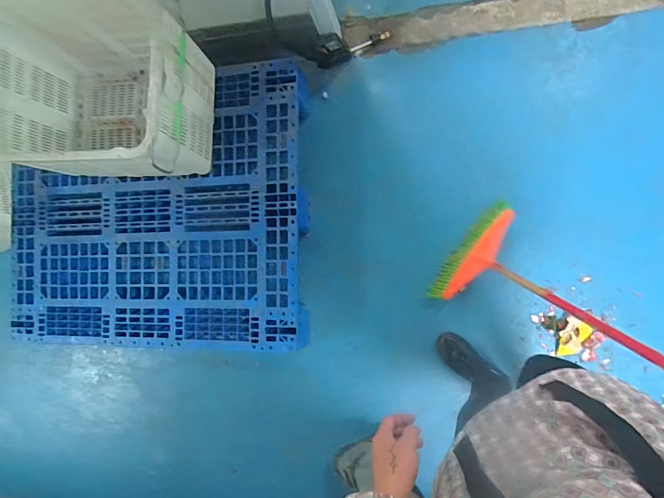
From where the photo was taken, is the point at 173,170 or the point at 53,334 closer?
the point at 173,170

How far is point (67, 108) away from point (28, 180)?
309 millimetres

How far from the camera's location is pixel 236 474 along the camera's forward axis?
57.59 inches

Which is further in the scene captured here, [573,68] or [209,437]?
[209,437]

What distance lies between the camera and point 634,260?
117.2 centimetres

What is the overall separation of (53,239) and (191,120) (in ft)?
2.452

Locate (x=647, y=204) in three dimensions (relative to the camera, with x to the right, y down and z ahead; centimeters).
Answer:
(99.2, -13.9, 118.3)

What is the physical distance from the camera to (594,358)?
3.819ft

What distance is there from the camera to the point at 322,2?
4.037 feet

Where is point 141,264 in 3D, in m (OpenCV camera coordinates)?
(-0.681, 0.061, 1.426)

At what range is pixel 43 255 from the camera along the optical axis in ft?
4.918

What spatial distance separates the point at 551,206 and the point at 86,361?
6.059ft

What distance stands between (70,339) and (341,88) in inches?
53.33

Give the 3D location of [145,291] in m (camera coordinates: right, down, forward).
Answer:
(-0.665, 0.156, 1.414)

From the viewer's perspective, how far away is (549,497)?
360 millimetres

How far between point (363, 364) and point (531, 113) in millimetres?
1043

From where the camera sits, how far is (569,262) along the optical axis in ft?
3.966

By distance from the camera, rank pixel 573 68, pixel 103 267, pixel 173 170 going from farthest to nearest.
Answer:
pixel 103 267, pixel 573 68, pixel 173 170

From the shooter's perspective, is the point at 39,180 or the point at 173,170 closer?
the point at 173,170

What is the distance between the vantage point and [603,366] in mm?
1155

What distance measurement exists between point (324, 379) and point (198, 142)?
3.071ft

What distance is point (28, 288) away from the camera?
1484mm

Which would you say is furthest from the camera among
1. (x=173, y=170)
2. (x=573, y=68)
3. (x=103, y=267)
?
(x=103, y=267)
